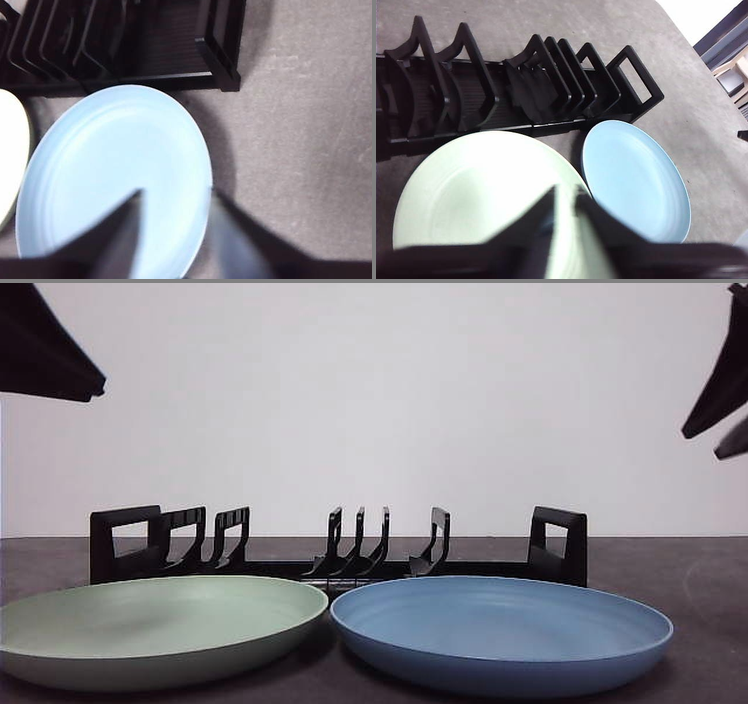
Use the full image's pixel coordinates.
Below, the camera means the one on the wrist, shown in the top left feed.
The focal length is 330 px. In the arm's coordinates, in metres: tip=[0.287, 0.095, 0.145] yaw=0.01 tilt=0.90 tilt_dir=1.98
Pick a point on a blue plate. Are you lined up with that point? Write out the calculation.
Blue plate: pixel (114, 170)
Going straight down, the gripper lands at: (259, 248)
Offset right in the picture ≈ -0.132 m
Offset up in the picture ≈ 0.075 m
Picture right, in the arm's axes = (cos(yaw), sin(yaw)) = (cos(0.01), sin(0.01)) = (1.000, 0.010)
Picture up, in the arm's axes = (-sin(yaw), cos(yaw)) = (-0.010, 1.000)
Move = offset right × picture right + offset up × picture up = -0.132 × (1.000, 0.010) + 0.075 × (-0.010, 1.000) = (-0.133, 0.074) m
Goal = tip + move = (0.287, 0.095) + (-0.133, 0.074) = (0.154, 0.169) m
Distance to move = √((-0.133)² + 0.074²) = 0.152 m
Lined up (within 0.02 m)? 0.152 ≥ 0.02, so no
